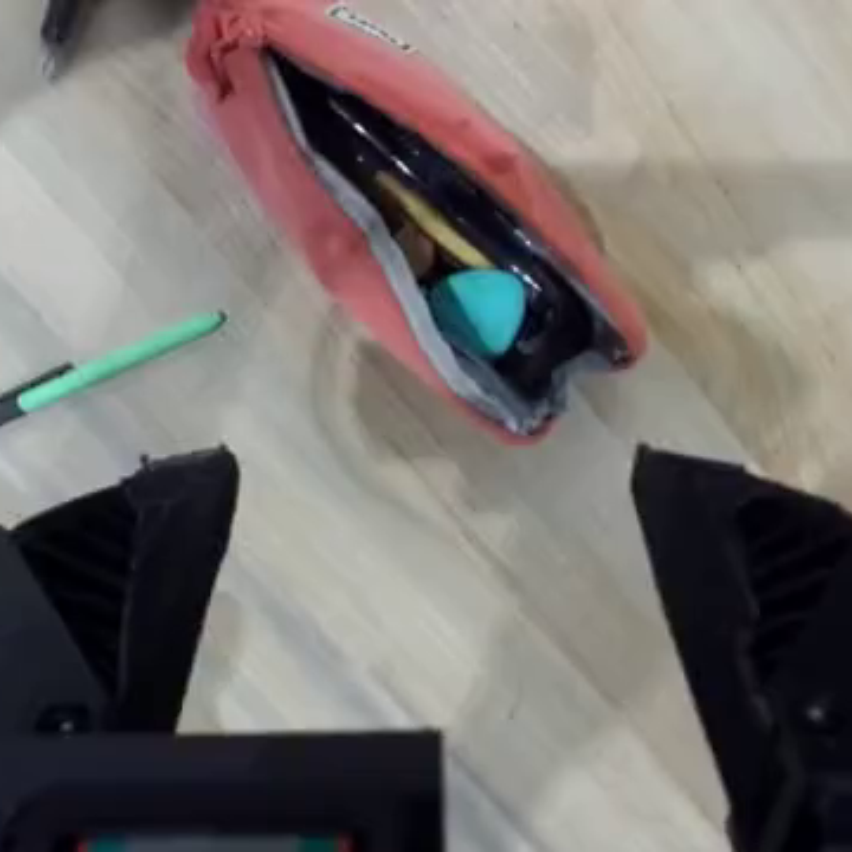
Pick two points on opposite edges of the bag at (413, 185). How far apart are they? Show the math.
True size ≈ 8.9 cm
Endpoints: (320, 279), (486, 113)
Size in pixels = √((486 - 320)² + (279 - 113)²) = 235 px
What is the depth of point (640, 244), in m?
0.400
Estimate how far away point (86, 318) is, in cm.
42.8
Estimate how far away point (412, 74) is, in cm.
31.0
